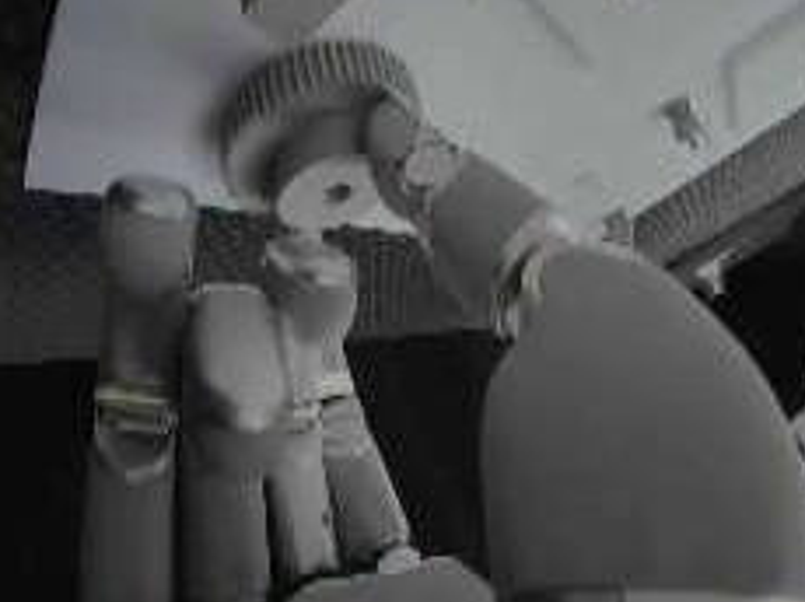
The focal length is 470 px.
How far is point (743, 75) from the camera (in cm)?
18.7
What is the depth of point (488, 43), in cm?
13.1
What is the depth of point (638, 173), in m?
0.281
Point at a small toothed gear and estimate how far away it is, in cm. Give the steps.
Location: (302, 85)
Opposite edges: (225, 159), (392, 56)
Span in pixels = sqrt((392 - 225)^2 + (159 - 56)^2) = 196 px
Physical span ≈ 4.8 cm
Distance = focal length * physical span / span in pixels = 470 * 4.8 / 196 = 11.5 cm
